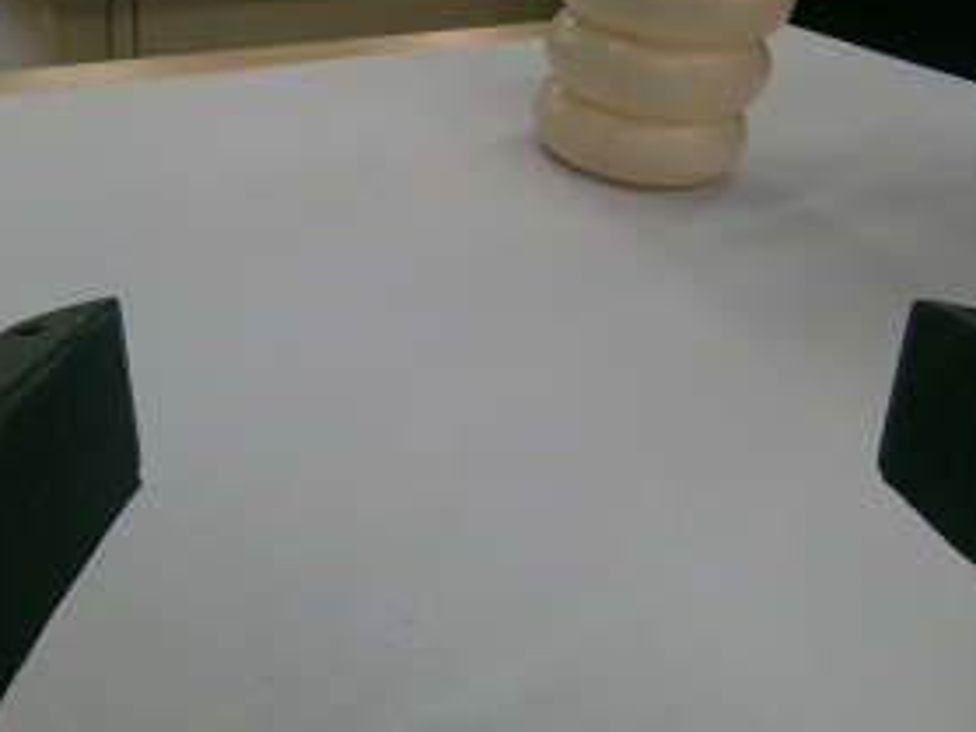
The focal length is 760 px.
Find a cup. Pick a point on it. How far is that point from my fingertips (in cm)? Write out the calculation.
Where the fingertips would meet: pixel (495, 325), depth ≈ 11.2 cm
Cup: pixel (655, 40), depth ≈ 31.8 cm
Ahead = object depth - fingertip depth = 31.8 - 11.2 = 20.6 cm
Right of the fingertips ≈ 8.6 cm
Down from the fingertips ≈ -11.6 cm
Distance = √(ahead² + right² + down²) = √(20.6² + 8.6² + (-11.6)²) = 25.2 cm
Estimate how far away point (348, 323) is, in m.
0.25
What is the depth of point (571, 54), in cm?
33.9
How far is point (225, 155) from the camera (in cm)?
34.6
